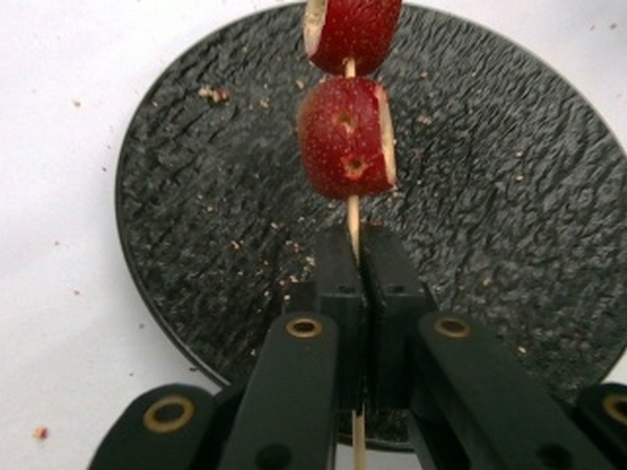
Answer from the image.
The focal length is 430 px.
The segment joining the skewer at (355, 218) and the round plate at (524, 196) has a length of 0.12 metres.
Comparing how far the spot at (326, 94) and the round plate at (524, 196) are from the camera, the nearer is the spot at (326, 94).
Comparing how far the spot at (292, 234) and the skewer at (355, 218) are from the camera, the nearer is the skewer at (355, 218).
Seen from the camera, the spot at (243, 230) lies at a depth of 0.16 metres.
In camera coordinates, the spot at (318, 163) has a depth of 0.09 metres.
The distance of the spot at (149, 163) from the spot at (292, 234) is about 0.06 metres.
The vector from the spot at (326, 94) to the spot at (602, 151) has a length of 0.15 metres.
